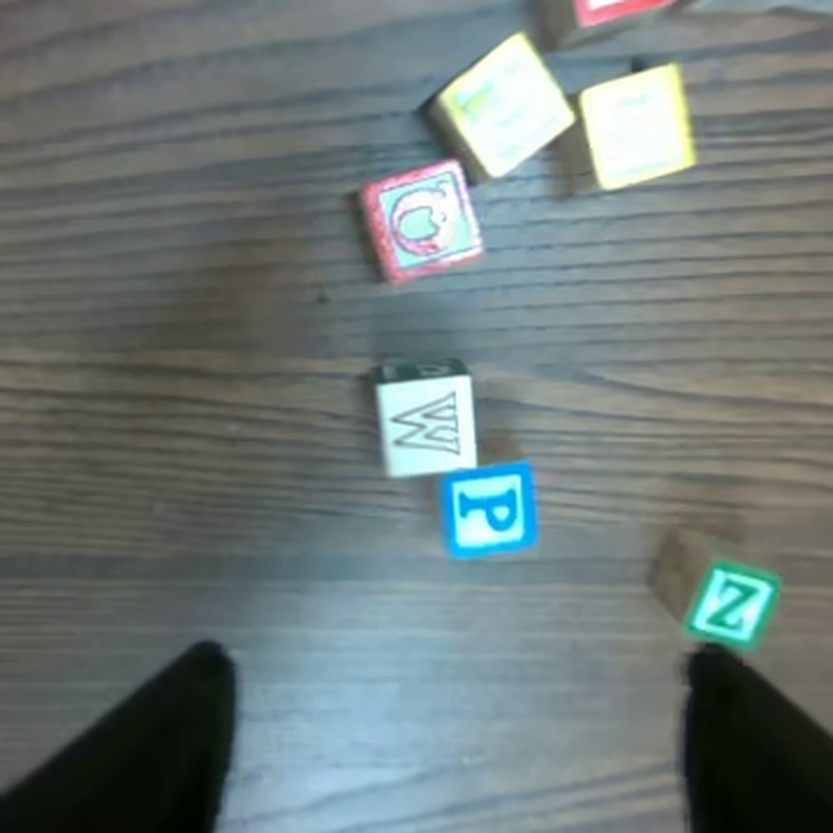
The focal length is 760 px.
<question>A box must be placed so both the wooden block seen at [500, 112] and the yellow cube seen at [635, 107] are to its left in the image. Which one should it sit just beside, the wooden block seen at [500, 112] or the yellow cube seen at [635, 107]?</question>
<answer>the yellow cube</answer>
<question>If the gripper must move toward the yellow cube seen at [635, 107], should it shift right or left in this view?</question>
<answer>right</answer>
